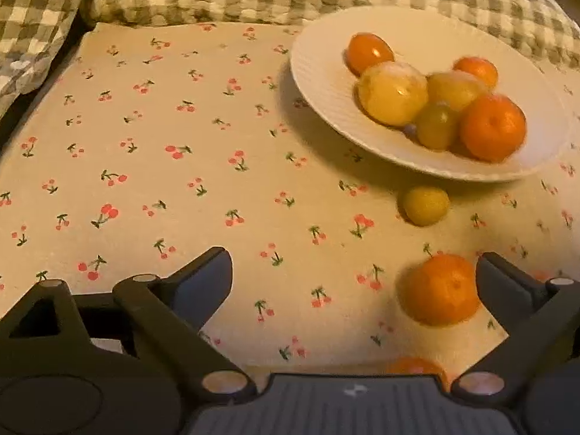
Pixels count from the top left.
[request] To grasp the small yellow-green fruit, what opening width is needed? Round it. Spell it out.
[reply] three centimetres
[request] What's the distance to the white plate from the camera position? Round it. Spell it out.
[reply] thirty-eight centimetres
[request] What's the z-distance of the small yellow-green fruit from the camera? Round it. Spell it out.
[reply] twenty-five centimetres
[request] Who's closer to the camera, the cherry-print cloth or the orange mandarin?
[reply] the orange mandarin
